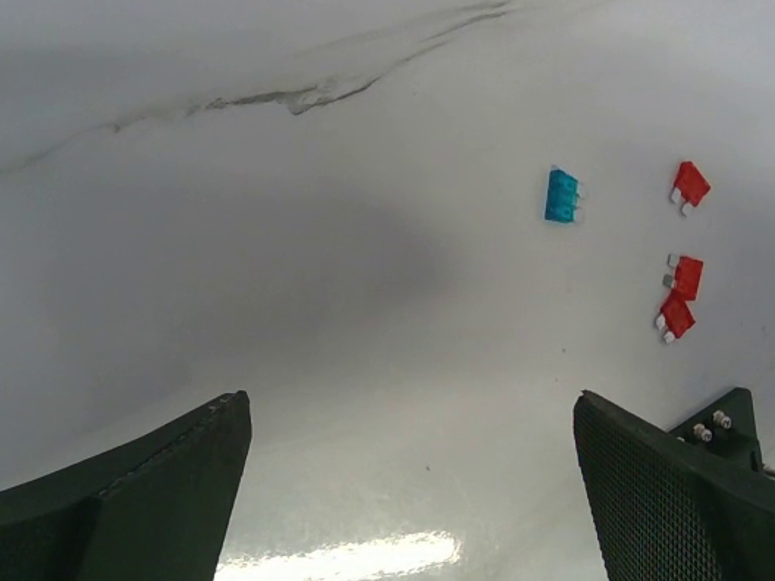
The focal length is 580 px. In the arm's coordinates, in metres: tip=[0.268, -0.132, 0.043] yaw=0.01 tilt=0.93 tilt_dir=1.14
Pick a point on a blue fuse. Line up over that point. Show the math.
Blue fuse: at (565, 192)
Going straight down, the gripper lands at: (332, 381)
Gap right in the picture ≈ 0.094 m
Gap up in the picture ≈ 0.066 m
Picture right, in the arm's axes = (cos(yaw), sin(yaw)) = (cos(0.01), sin(0.01)) = (1.000, 0.010)
Picture up, in the arm's axes = (-sin(yaw), cos(yaw)) = (-0.010, 1.000)
Move = gap right × picture right + gap up × picture up = 0.094 × (1.000, 0.010) + 0.066 × (-0.010, 1.000) = (0.093, 0.067) m
Target = tip + move = (0.268, -0.132) + (0.093, 0.067) = (0.361, -0.065) m
Distance to move = √(0.093² + 0.067²) = 0.115 m
Lined up already (within 0.02 m)? 0.115 ≥ 0.02, so no
